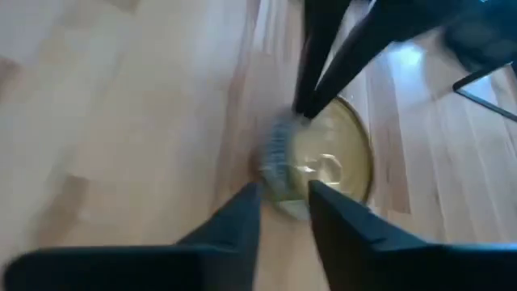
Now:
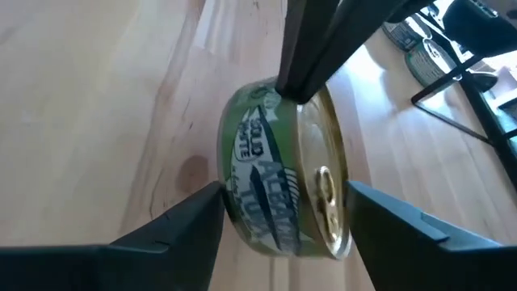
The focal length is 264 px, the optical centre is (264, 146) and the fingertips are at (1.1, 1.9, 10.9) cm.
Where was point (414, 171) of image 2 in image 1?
[448, 155]
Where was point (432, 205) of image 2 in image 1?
[462, 186]
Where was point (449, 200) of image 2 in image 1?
[481, 181]
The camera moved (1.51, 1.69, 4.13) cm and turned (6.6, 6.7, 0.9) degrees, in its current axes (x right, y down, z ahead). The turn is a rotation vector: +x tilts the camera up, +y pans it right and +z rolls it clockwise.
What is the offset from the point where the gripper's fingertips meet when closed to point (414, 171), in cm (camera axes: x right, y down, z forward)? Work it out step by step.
Match in image 1: (448, 155)
Lens distortion: small
With the camera's turn undone = (448, 155) rotated by (-6.6, -6.7, -0.9) degrees = (407, 182)
Disparity in y = 182 - 171 = 11 px
Pixels from centre = 182 - 146 = 36 px
Depth = (focal length · move down - pixels from centre · move ahead) / disparity = (264 · 1.69 - 36 · 4.13) / 11 = (446.16 - 148.68) / 11 = 297.48 / 11 = 27.0 cm
Right of the camera ≈ 15.5 cm
Down from the camera ≈ 2.6 cm
From the fingertips = (right, down, depth) - fingertips = (15.5, 2.6, 27.0) - (1.1, 1.9, 10.9) = (14.4, 0.7, 16.1) cm
Between the fingers? no
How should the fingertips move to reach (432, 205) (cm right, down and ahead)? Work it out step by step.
Match in image 1: (462, 186)
Lens distortion: small
With the camera's turn undone = (462, 186) rotated by (-6.6, -6.7, -0.9) degrees = (422, 211)
Disparity in x = 422 - 432 = -10 px
Pixels from centre = 422 - 264 = 158 px
Depth = (focal length · move right - pixels from centre · move ahead) / disparity = (264 · 1.51 - 158 · 4.13) / (-10) = (398.64 - 652.54) / (-10) = -253.9 / (-10) = 25.4 cm
Right of the camera ≈ 16.3 cm
Down from the camera ≈ 5.8 cm
From the fingertips = (right, down, depth) - fingertips = (16.3, 5.8, 25.4) - (1.1, 1.9, 10.9) = (15.2, 3.9, 14.5) cm
Between the fingers? no
